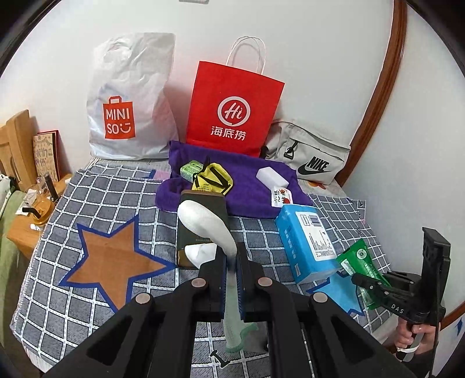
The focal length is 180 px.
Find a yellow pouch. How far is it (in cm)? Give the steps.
Pixel: (214, 175)
Edge pixels: (198, 172), (229, 190)
Size in the image = sqrt((229 - 198)^2 + (190 - 172)^2) = 36 px
Real size ≈ 8.3 cm
Depth = focal length * real size / size in the image = 180 * 8.3 / 36 = 41.5 cm
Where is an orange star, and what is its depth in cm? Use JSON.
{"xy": [113, 261], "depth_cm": 22.8}
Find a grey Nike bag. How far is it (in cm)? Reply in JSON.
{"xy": [317, 158], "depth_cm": 52.8}
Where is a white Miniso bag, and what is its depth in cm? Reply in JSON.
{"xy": [131, 121], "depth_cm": 31.7}
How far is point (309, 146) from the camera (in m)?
0.509
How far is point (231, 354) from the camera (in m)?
0.178
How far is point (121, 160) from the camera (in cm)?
40.3
